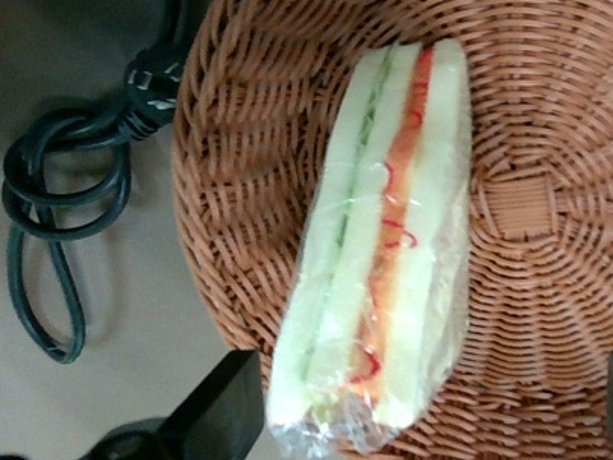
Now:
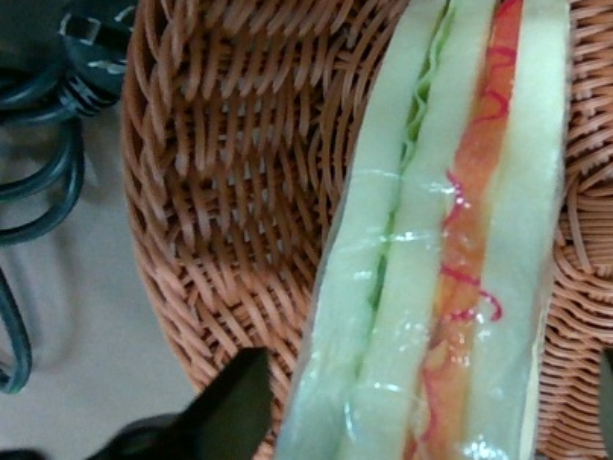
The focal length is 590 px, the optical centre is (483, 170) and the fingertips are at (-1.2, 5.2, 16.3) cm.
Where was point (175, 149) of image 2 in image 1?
[207, 158]
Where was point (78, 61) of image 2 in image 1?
[136, 101]
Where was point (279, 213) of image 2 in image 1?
[278, 204]
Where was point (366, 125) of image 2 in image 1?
[334, 135]
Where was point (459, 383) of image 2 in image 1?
[389, 281]
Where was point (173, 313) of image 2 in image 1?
[205, 273]
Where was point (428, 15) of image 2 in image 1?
[374, 64]
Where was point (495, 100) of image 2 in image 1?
[415, 116]
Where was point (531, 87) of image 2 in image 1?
[437, 107]
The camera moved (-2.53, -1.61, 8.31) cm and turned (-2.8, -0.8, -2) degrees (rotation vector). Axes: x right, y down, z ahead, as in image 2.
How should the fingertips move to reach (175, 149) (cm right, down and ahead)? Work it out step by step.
Match in image 1: (207, 158)
Lens distortion: small
Corrected for the turn = (207, 158) rotated by (2.8, 0.8, 2) degrees = (217, 120)
Shift in x = 217 - 175 = 42 px
Pixels from centre = 217 - 483 = -266 px
Depth = (focal length × move right - pixels from centre × move ahead) / shift = (590 × (-2.53) - (-266) × 8.31) / 42 = (-1492.7 - (-2210.46)) / 42 = 717.76 / 42 = 17.1 cm
Right of the camera = (x - centre x) × depth / focal length = (175 - 483) × 17.1 / 590 = -8.9 cm
Down from the camera = (y - centre y) × depth / focal length = (149 - 170) × 17.1 / 590 = -0.6 cm
Offset = (right, down, depth) - fingertips = (-8.9, -0.6, 17.1) - (-1.2, 5.2, 16.3) = (-7.7, -5.8, 0.8) cm
Would the fingertips close on that exact spot? no
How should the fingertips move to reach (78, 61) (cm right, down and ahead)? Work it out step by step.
Match in image 1: (136, 101)
Lens distortion: small
Corrected for the turn = (136, 101) rotated by (2.8, 0.8, 2) degrees = (148, 60)
Shift in x = 148 - 78 = 70 px
Pixels from centre = 148 - 483 = -335 px
Depth = (focal length × move right - pixels from centre × move ahead) / shift = (590 × (-2.53) - (-335) × 8.31) / 70 = (-1492.7 - (-2783.85)) / 70 = 1291.15 / 70 = 18.4 cm
Right of the camera ≈ -12.8 cm
Down from the camera ≈ -3.4 cm
Offset = (right, down, depth) - fingertips = (-12.8, -3.4, 18.4) - (-1.2, 5.2, 16.3) = (-11.6, -8.6, 2.1) cm
Would the fingertips close on that exact spot? no
